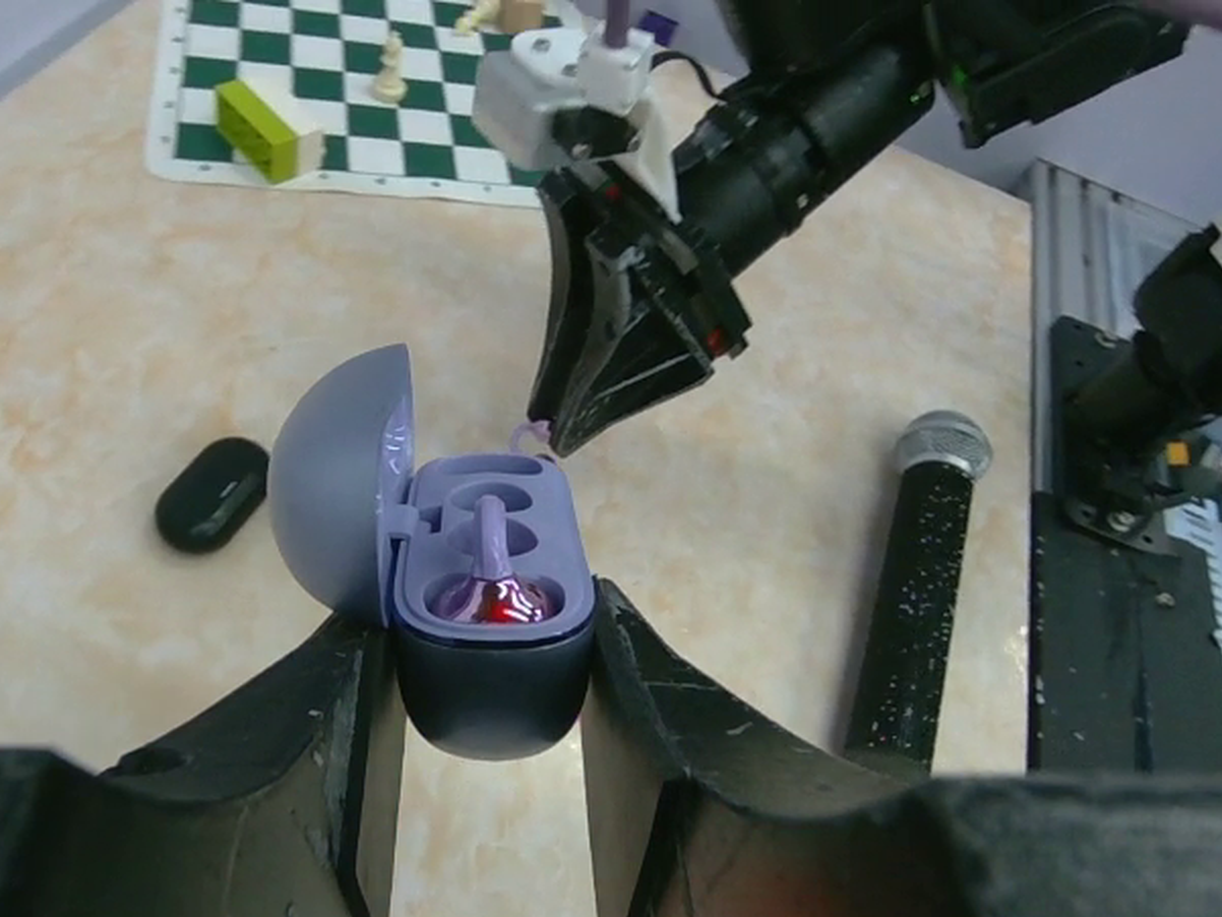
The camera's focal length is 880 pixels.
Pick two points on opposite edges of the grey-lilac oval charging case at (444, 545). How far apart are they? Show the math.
Real size ≈ 6.0 cm
Edges: (315, 387), (579, 709)
Size in pixels = √((579 − 315)² + (709 − 387)²) = 416 px
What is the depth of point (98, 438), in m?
0.442
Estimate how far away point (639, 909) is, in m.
0.092
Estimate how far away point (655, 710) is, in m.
0.090
